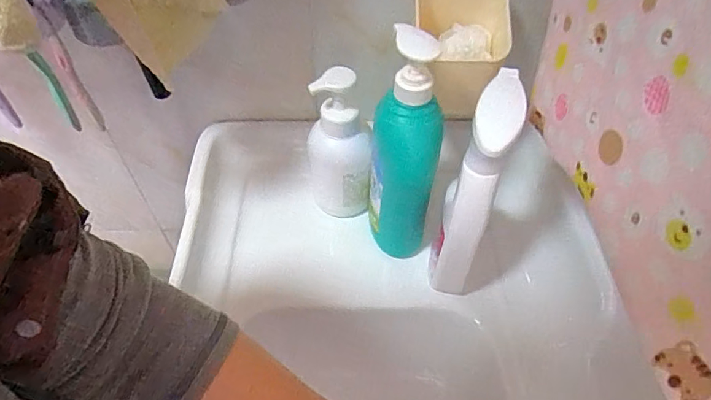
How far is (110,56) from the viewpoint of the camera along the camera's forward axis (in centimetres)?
58.6

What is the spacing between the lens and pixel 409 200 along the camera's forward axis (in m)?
0.535

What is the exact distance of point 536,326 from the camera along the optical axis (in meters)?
0.507

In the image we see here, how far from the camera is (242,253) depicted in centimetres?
61.1

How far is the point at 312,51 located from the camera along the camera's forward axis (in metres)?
0.607

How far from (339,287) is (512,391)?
225mm

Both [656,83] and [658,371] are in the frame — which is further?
[656,83]

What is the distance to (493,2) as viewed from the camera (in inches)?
21.10

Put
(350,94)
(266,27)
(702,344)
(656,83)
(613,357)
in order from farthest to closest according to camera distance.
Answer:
1. (350,94)
2. (266,27)
3. (613,357)
4. (656,83)
5. (702,344)

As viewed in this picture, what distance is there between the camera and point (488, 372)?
52.1 cm

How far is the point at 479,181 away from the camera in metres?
0.427

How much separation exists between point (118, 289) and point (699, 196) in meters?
0.314

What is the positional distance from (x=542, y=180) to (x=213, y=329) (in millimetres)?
483

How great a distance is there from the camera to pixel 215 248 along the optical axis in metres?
0.613

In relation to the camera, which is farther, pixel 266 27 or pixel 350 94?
pixel 350 94

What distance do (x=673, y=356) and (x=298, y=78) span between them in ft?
1.728

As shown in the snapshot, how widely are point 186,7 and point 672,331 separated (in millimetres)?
443

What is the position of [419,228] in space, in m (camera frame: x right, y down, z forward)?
(0.075, 0.034, 0.555)

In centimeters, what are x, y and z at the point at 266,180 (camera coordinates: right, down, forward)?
(-12.5, -2.7, 66.1)

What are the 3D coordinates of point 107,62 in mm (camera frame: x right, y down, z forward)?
(-315, -174, 597)

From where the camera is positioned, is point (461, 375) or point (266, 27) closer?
point (461, 375)

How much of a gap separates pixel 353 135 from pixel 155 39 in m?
0.216

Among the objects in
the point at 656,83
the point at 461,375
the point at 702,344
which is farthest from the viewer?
the point at 461,375
